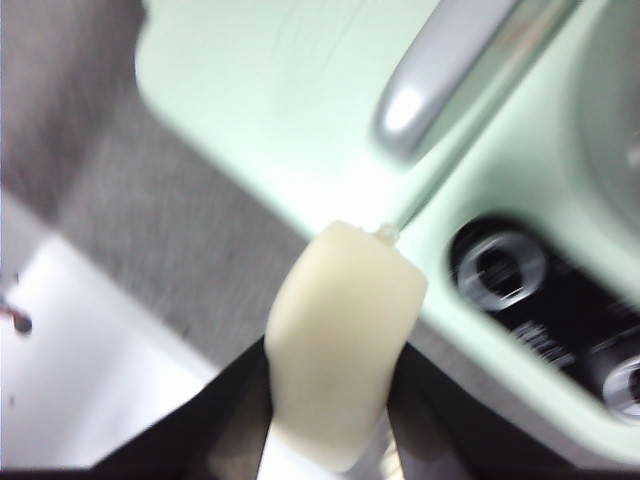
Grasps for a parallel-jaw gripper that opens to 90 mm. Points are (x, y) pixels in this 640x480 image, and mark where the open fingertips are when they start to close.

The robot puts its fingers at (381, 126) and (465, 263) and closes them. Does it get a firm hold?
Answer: No

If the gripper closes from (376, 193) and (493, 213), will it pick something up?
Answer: No

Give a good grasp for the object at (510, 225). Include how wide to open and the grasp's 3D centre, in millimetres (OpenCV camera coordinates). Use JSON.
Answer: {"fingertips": [[435, 290], [559, 233]], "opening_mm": 63, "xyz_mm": [82, 12, 221]}

